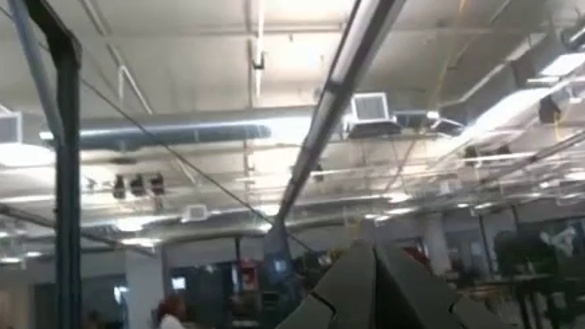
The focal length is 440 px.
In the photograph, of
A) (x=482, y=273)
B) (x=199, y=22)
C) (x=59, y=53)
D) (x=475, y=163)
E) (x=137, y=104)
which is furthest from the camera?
(x=475, y=163)

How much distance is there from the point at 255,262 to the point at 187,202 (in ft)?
3.34

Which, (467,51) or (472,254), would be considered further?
(472,254)

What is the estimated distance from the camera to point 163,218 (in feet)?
15.89

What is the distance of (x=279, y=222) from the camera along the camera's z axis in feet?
15.73

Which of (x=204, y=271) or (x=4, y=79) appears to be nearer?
(x=4, y=79)

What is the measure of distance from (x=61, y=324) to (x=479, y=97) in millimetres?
4275

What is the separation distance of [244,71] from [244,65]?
10.8cm

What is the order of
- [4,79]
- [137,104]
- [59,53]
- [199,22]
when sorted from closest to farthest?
1. [59,53]
2. [199,22]
3. [4,79]
4. [137,104]

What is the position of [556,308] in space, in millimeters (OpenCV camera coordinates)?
(2704, 1471, 4184)

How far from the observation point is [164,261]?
15.391 ft

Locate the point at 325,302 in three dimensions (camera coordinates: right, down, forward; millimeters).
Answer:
(5, 23, 71)

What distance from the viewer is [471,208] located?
476.5 centimetres

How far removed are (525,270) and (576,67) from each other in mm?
2116

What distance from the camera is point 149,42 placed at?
10.229ft

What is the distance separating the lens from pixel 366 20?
72.43 inches

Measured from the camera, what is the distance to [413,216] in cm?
477.4

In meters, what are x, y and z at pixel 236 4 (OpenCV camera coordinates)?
(-0.349, -1.018, 2.858)

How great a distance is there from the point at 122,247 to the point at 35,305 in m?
0.93

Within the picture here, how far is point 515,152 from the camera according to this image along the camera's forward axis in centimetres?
490.4

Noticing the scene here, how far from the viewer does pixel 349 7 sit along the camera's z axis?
2.99 metres

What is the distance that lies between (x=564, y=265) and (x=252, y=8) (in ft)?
13.48

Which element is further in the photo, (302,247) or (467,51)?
(302,247)
